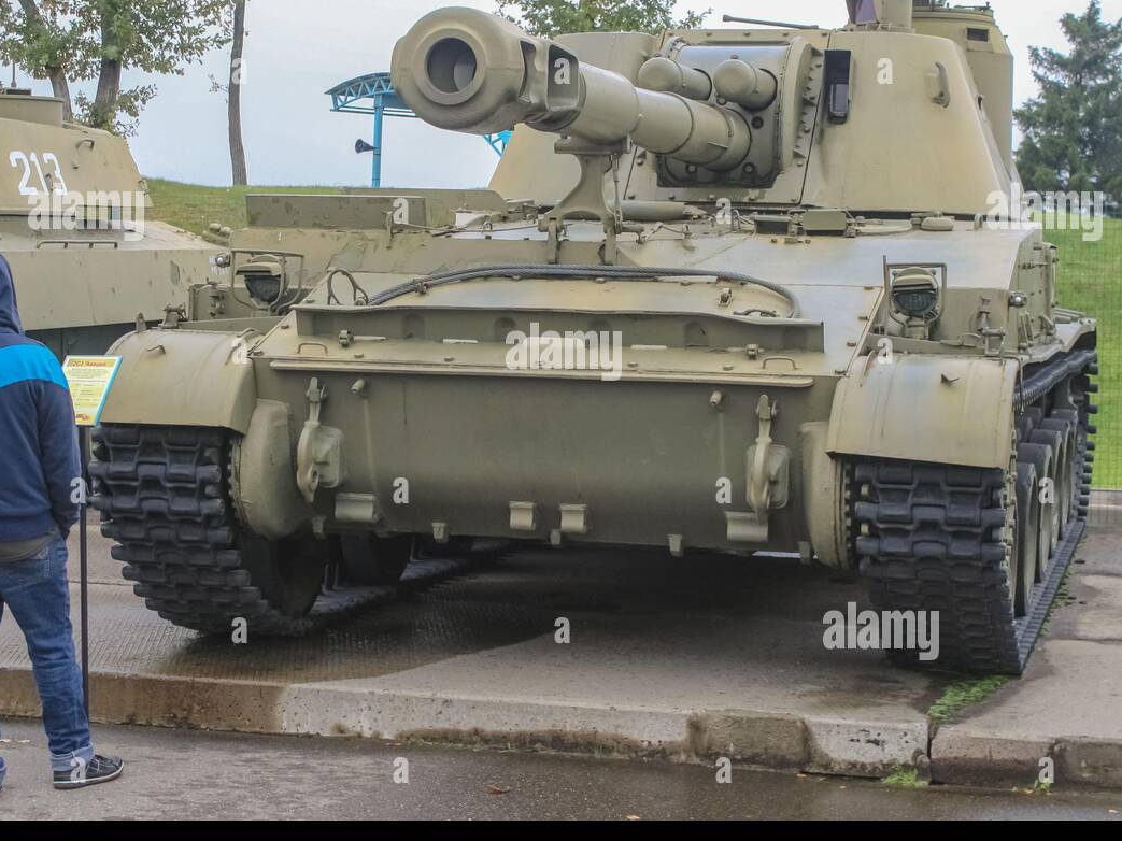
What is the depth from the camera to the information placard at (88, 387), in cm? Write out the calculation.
Opposite edges: (91, 355), (91, 427)
True size across the line of sight ≈ 28.8 cm
Size in pixels = 427 - 355 = 72 px
Focal length ≈ 1890 px
Distance = focal length × true size / size in pixels = 1890 × 28.8 / 72 = 756.0 cm
